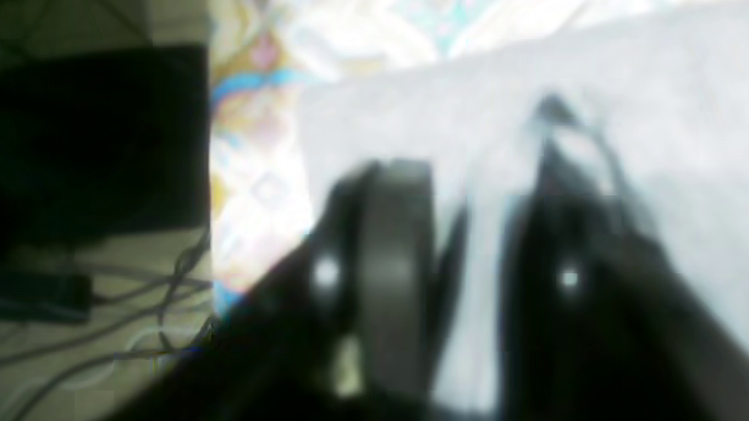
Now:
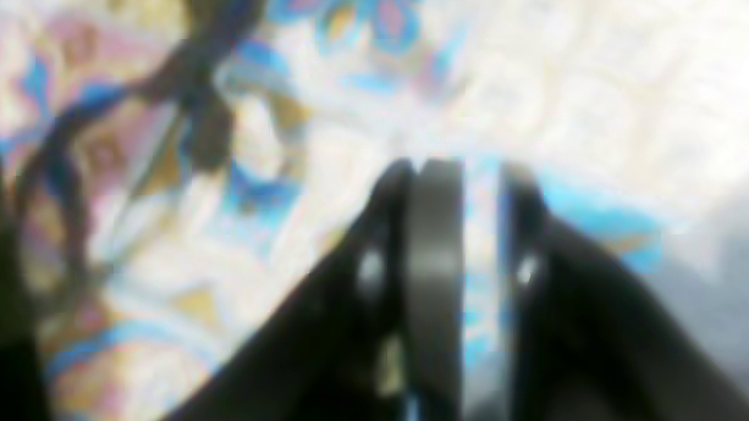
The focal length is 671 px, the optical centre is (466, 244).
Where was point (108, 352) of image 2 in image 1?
[272, 89]
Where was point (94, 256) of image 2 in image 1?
out of view
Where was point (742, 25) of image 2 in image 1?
out of view
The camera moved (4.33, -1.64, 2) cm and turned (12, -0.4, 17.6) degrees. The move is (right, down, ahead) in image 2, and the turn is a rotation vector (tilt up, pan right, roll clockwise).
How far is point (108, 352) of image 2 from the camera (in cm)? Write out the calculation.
Match in image 1: (272, 89)
Lens distortion: small
Without the rotation = (272, 89) rotated by (-12, 0.4, -17.6) degrees = (264, 294)
Shift in x = 264 − 108 = 156 px
Pixels from centre = 264 − 466 = -202 px
Depth = (focal length × move right − pixels from centre × move ahead) ÷ shift = (671 × 4.33 − (-202) × 2) ÷ 156 = (2905.43 − (-404)) ÷ 156 = 3309.43 ÷ 156 = 21.2 cm
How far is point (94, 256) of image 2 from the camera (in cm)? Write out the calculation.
Match in image 1: out of view, so can't triangulate
Depth by eye ≈ 21.1 cm
